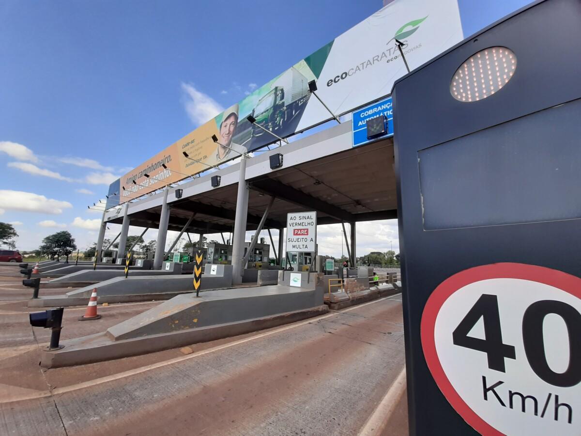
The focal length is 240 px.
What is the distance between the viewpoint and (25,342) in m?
4.64

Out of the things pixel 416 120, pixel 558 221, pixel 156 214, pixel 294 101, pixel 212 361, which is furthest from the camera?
pixel 156 214

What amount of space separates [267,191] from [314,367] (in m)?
11.8

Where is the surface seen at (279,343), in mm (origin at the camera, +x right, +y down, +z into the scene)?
(-247, 2728, 5207)

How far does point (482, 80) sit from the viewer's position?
138 cm

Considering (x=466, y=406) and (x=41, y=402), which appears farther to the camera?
(x=41, y=402)

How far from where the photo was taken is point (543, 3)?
4.02 feet

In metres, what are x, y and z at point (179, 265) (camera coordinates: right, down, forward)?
(-7.97, 3.40, 17.27)

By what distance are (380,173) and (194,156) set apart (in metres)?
17.0

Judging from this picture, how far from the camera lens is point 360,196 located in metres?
18.1

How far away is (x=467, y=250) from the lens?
1287mm

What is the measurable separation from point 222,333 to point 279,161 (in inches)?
339

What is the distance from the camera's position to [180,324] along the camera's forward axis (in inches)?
193

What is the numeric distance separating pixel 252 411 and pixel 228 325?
9.38 feet

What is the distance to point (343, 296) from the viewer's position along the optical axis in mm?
10211

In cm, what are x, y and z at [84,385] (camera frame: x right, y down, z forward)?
(-279, 227, 326)

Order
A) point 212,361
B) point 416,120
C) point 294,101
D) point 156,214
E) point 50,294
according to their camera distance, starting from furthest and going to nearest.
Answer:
1. point 156,214
2. point 294,101
3. point 50,294
4. point 212,361
5. point 416,120

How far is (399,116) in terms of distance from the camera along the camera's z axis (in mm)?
1720

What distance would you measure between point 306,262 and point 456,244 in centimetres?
1578

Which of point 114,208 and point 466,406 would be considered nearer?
point 466,406

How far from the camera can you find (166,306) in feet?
17.2

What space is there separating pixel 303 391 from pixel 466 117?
368 cm

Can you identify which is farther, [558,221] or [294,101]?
[294,101]
